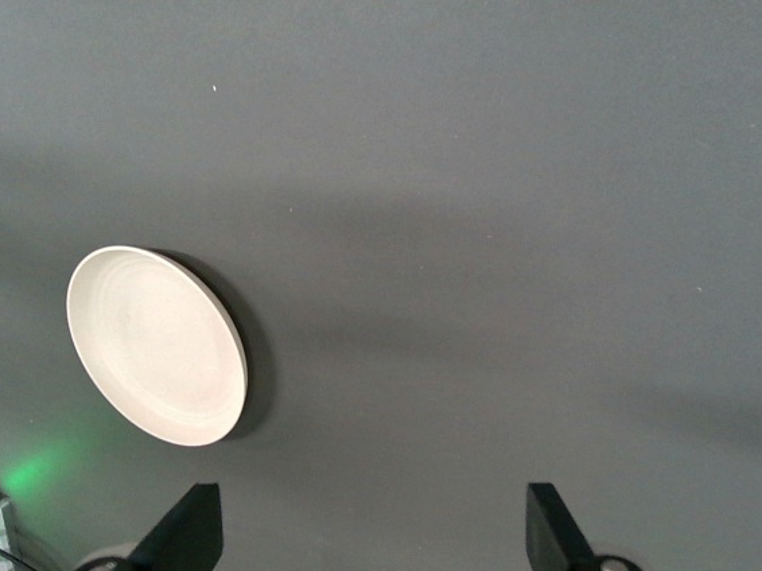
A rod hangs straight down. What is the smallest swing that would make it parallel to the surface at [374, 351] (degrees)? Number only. 90
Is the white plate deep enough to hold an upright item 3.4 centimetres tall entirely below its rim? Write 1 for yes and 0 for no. 0
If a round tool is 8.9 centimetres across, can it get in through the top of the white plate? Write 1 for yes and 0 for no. 1
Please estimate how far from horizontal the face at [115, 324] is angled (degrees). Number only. 9
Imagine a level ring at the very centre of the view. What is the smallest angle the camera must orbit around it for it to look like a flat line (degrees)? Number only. 60
